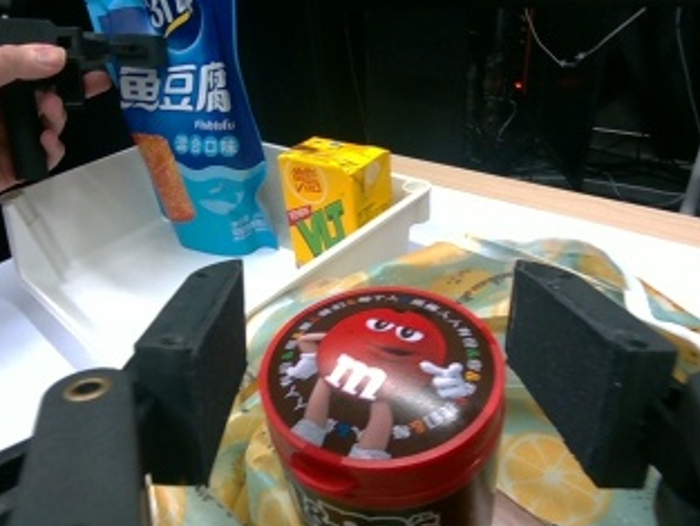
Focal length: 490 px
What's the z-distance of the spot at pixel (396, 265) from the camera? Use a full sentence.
The spot at pixel (396, 265) has a depth from the camera of 0.23 meters.
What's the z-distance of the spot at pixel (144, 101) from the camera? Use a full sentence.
The spot at pixel (144, 101) has a depth from the camera of 0.39 meters.
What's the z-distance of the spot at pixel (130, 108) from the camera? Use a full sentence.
The spot at pixel (130, 108) has a depth from the camera of 0.40 meters.
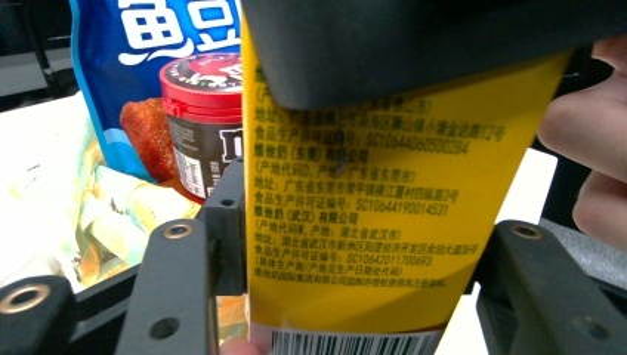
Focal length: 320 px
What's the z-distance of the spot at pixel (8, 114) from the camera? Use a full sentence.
The spot at pixel (8, 114) has a depth from the camera of 0.41 meters.
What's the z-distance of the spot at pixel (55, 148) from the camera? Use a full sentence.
The spot at pixel (55, 148) has a depth from the camera of 0.17 meters.
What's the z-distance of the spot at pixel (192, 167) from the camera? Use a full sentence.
The spot at pixel (192, 167) has a depth from the camera of 0.17 meters.
